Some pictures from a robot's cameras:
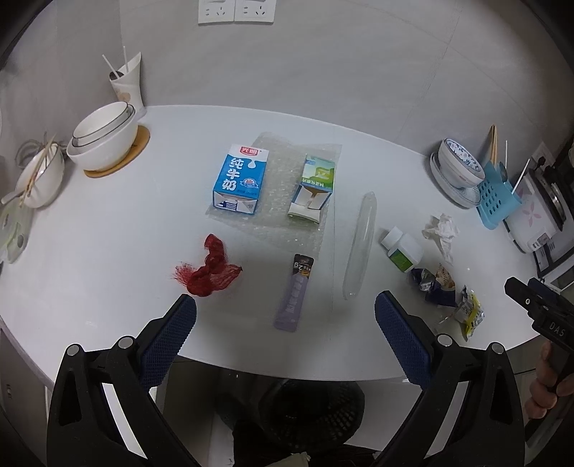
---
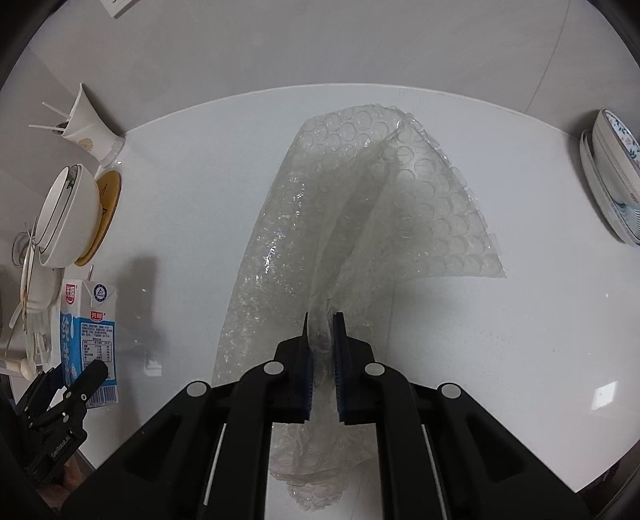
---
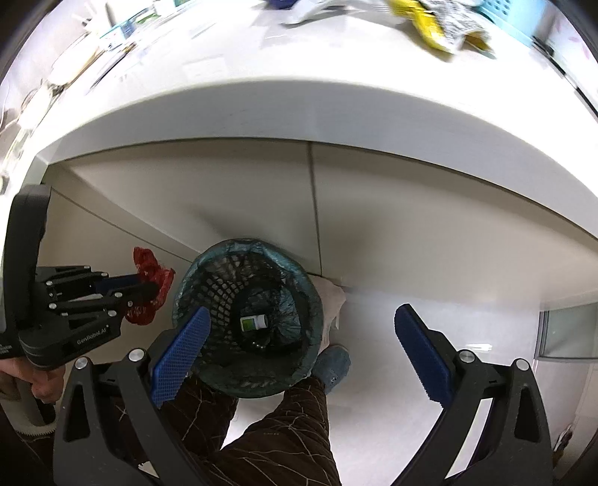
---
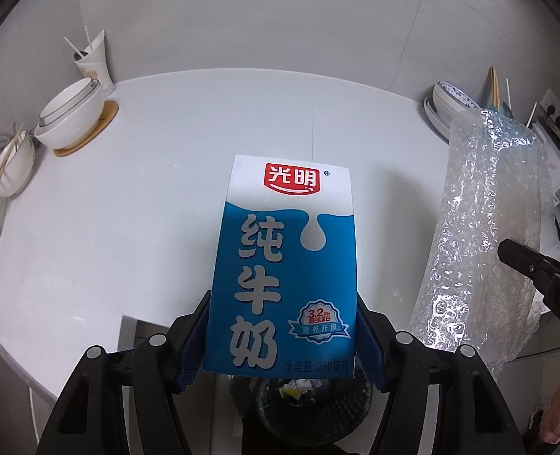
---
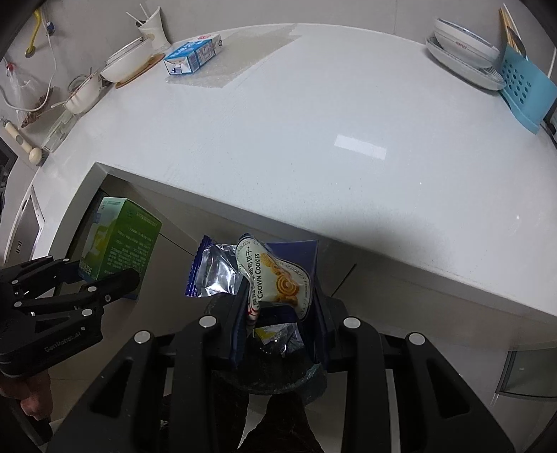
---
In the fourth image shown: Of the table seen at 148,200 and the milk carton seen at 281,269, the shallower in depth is the milk carton.
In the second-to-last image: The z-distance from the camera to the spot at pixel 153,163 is 21.0cm.
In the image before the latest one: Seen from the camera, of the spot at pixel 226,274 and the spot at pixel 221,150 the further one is the spot at pixel 221,150.
